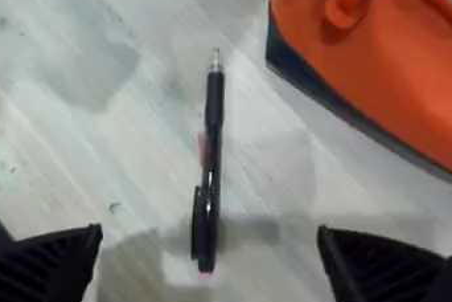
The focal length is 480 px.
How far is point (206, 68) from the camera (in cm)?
32.0
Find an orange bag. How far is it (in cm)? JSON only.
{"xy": [436, 88], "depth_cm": 24.6}
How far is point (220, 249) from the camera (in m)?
0.313
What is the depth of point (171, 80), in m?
0.322
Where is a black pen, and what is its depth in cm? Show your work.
Location: (208, 172)
Opposite edges: (201, 273), (218, 49)
Size in the image = √((218 − 201)² + (273 − 49)²) = 225 px
Real size ≈ 14.6 cm
Distance = focal length × real size / size in the image = 480 × 14.6 / 225 = 31.1 cm
